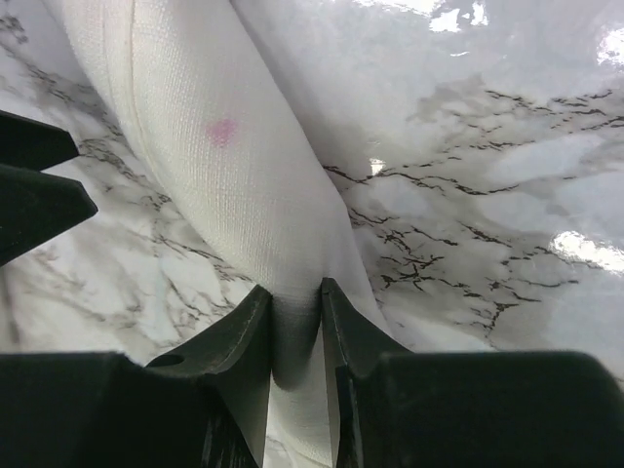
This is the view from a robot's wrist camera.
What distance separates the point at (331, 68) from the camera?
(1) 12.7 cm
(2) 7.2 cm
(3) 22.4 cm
(1) 12.7 cm

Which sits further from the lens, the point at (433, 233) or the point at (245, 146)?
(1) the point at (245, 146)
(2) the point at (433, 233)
(2) the point at (433, 233)

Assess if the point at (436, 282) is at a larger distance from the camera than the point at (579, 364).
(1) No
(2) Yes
(2) Yes

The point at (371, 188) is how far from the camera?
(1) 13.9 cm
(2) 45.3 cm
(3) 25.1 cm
(1) 13.9 cm

